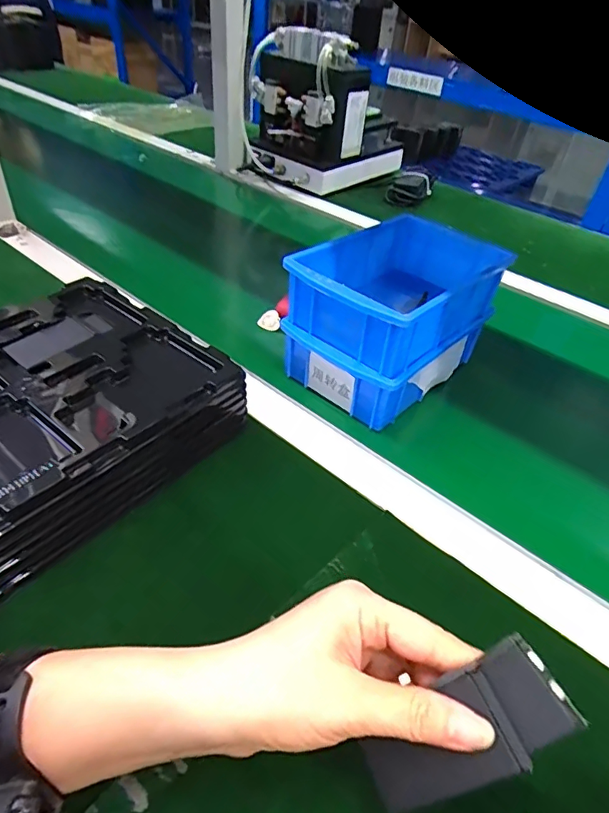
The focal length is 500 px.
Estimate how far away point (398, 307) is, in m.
0.451
